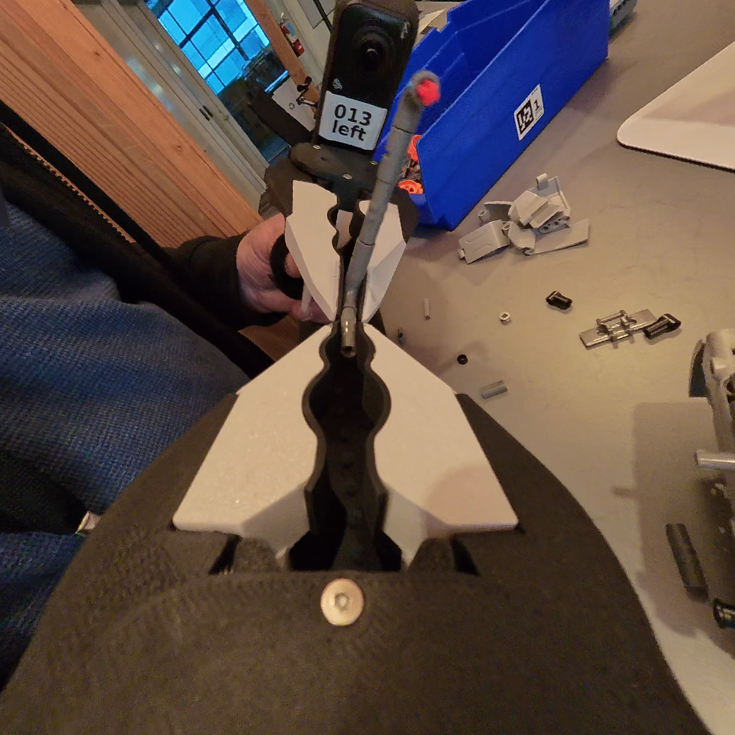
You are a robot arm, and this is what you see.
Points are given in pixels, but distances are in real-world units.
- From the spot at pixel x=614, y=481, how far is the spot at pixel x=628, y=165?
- 26.5 cm
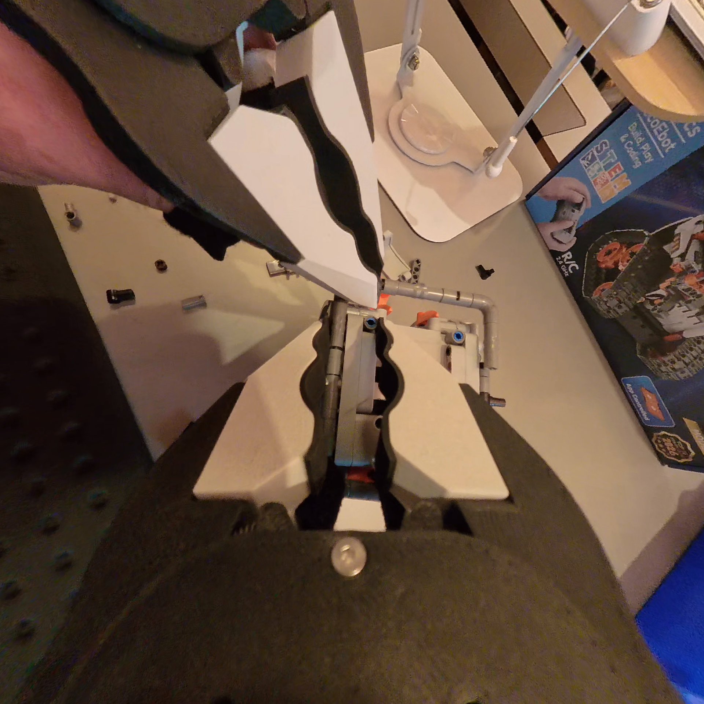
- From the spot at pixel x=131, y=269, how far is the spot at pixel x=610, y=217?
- 40.8 cm
